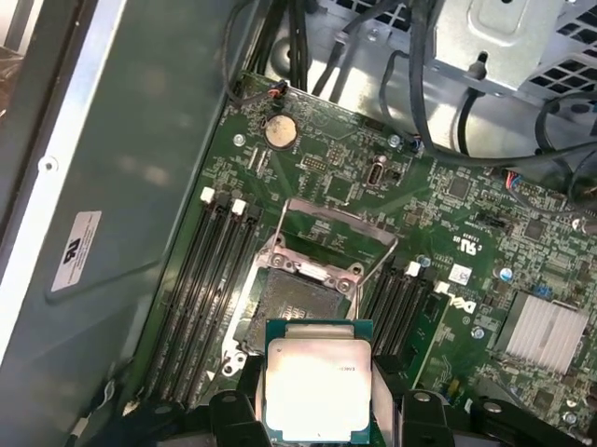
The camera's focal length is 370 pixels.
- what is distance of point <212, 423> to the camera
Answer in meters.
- Estimated at 0.098 meters.
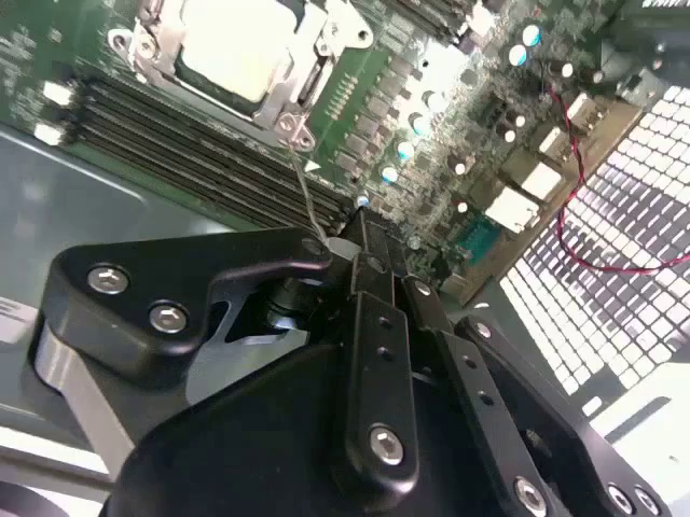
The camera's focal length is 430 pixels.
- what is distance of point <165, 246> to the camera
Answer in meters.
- Estimated at 0.086 meters.
